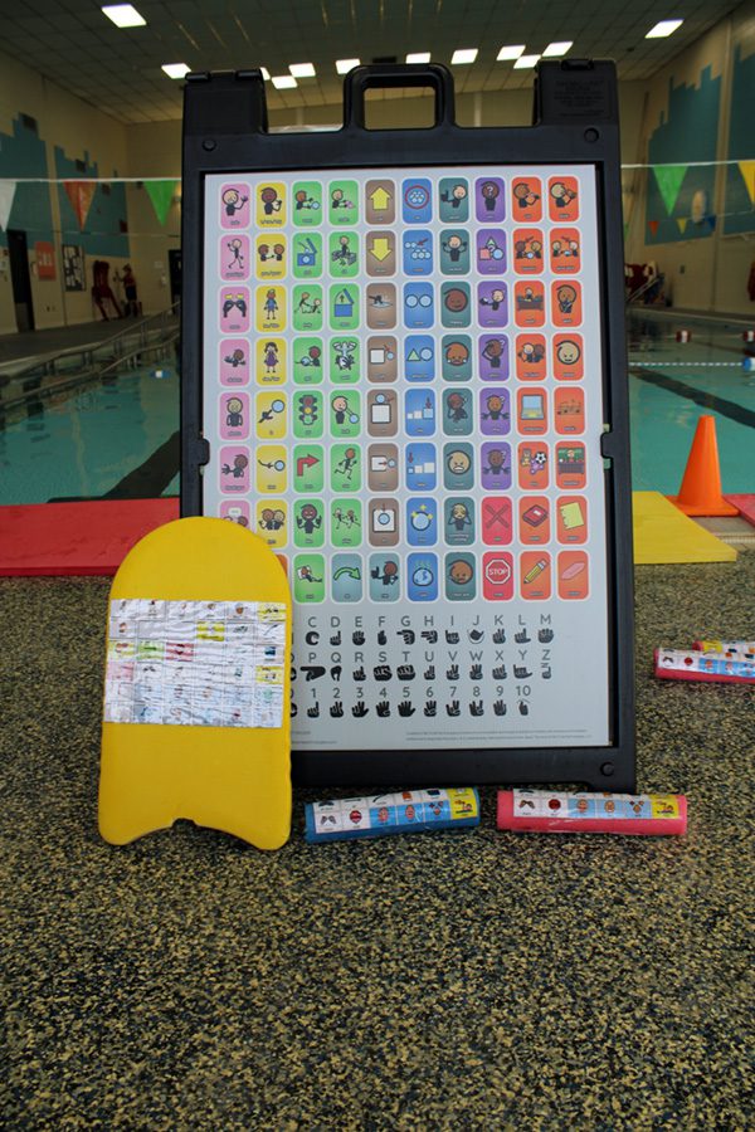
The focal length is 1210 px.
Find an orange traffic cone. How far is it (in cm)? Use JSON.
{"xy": [702, 476], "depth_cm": 391.8}
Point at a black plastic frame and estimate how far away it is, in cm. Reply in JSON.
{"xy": [357, 146], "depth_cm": 181.1}
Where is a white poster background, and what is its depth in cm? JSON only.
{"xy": [464, 628], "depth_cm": 181.6}
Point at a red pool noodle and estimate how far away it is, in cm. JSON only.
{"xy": [587, 823], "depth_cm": 173.5}
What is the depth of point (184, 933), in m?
1.554
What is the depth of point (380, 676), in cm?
181.6
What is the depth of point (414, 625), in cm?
181.6
